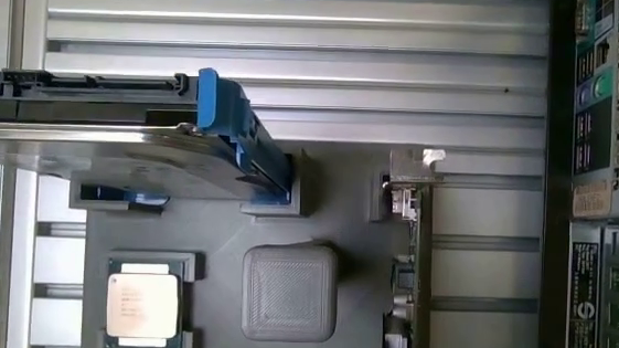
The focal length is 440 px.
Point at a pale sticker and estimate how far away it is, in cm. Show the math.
Pixel: (591, 198)
Opposite edges: (591, 182), (591, 217)
Size in pixels = 217 - 182 = 35 px
True size ≈ 1.9 cm
Depth = focal length * true size / size in pixels = 440 * 1.9 / 35 = 23.9 cm
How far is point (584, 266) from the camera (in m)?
0.258
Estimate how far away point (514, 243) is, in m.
0.277
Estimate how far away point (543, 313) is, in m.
0.259
